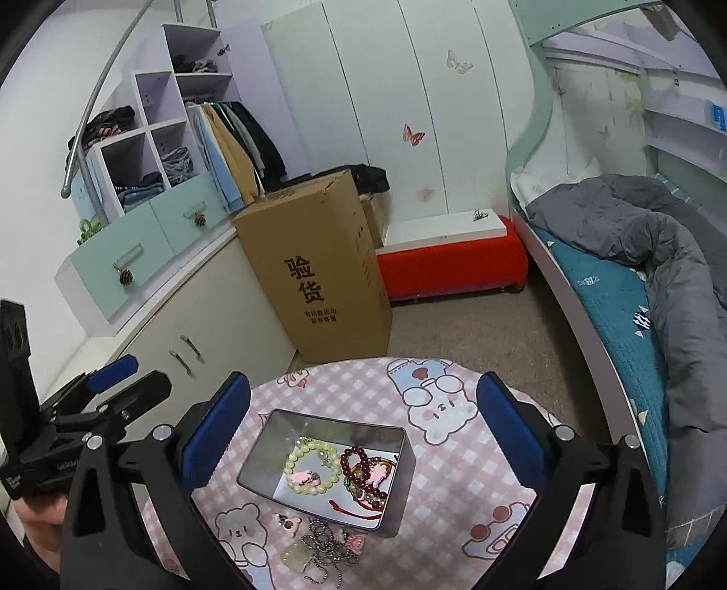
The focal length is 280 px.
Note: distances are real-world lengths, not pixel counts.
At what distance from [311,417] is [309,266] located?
0.859 metres

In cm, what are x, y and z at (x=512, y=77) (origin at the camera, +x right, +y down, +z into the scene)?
(78.5, -114.7, 97.4)

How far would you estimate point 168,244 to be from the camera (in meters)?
0.821

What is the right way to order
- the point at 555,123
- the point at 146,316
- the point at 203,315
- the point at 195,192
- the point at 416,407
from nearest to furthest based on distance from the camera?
1. the point at 416,407
2. the point at 146,316
3. the point at 203,315
4. the point at 195,192
5. the point at 555,123

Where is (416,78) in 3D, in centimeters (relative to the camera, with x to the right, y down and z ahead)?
(27.7, -112.1, 111.0)

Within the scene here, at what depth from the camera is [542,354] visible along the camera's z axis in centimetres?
103.3

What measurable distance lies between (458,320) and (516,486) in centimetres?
123.9

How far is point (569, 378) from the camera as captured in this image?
883mm

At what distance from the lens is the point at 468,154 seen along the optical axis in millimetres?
1314

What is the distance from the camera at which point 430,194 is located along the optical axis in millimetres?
1491

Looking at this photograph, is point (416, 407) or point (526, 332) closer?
point (416, 407)

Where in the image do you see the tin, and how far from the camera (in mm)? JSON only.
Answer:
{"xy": [395, 495], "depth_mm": 181}

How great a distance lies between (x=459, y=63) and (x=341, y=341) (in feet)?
5.093

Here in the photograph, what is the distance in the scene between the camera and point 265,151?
4.161 feet

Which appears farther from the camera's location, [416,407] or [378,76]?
[378,76]

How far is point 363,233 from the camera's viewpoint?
1.170 meters

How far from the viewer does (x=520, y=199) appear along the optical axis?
1.214m

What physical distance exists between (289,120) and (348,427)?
155.1cm
